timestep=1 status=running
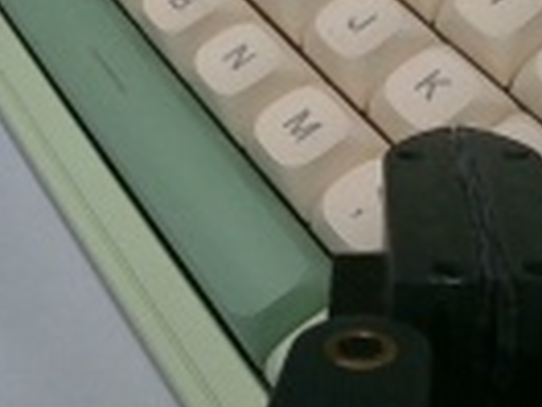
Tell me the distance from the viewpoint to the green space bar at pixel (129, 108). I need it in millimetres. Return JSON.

{"answer_mm": 154}

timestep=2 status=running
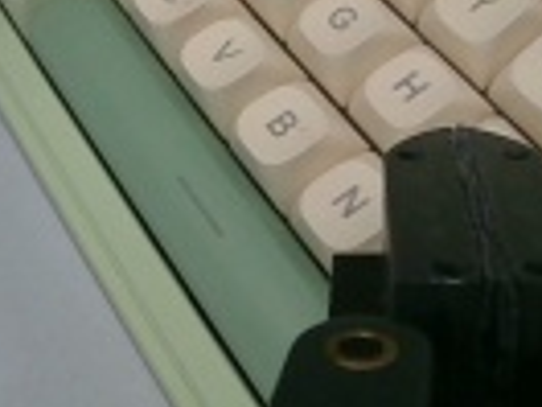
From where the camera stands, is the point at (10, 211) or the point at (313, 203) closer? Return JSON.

{"answer": "point at (313, 203)"}

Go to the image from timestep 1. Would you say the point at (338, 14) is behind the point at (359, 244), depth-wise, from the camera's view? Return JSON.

{"answer": true}

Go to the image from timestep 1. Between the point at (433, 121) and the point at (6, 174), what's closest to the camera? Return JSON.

{"answer": "point at (433, 121)"}

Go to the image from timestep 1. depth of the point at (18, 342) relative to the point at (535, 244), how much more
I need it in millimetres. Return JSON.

{"answer_mm": 102}

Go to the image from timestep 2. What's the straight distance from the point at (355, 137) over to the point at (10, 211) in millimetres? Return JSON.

{"answer_mm": 83}

